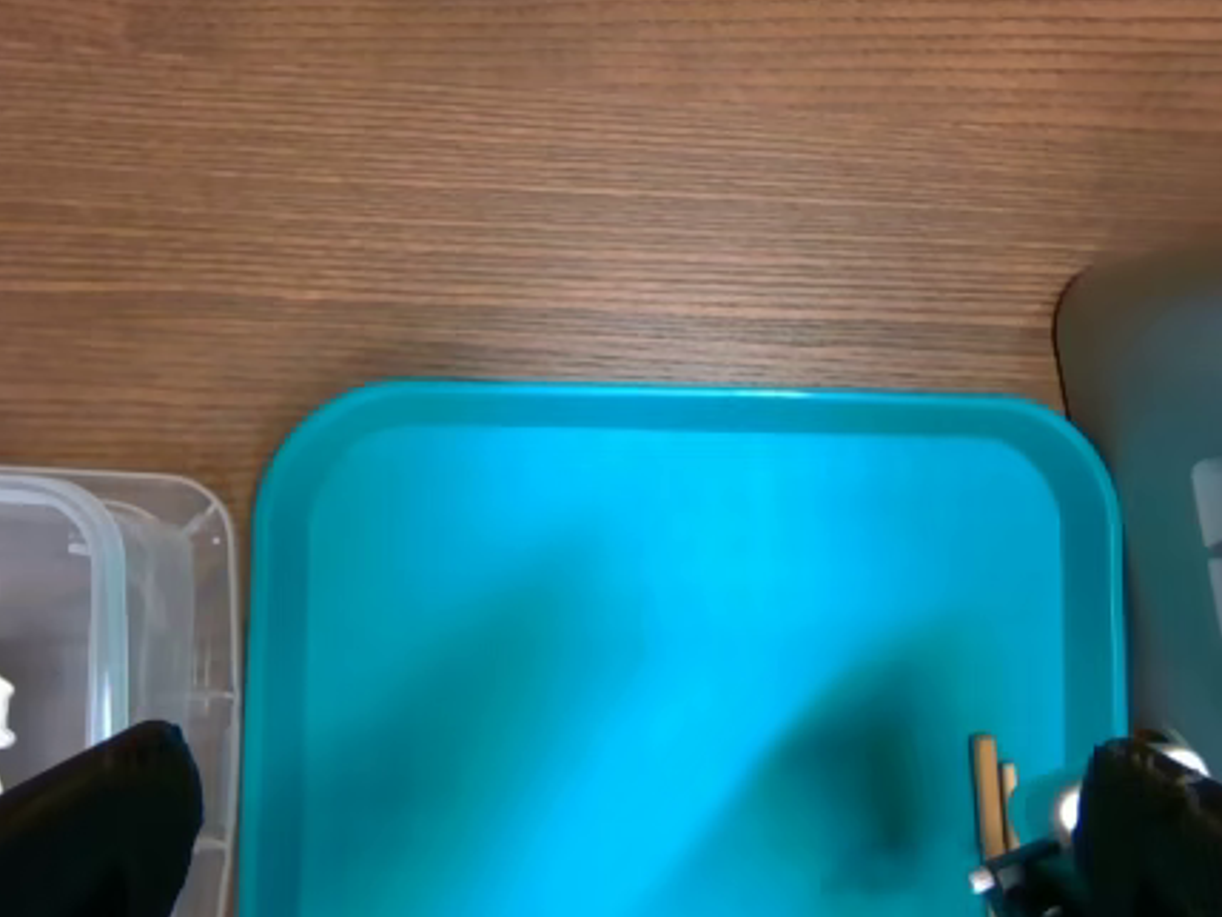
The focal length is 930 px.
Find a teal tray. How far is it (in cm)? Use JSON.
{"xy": [653, 613], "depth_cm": 32.1}
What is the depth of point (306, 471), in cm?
29.9
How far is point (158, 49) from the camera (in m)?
0.31
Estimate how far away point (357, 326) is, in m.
0.32
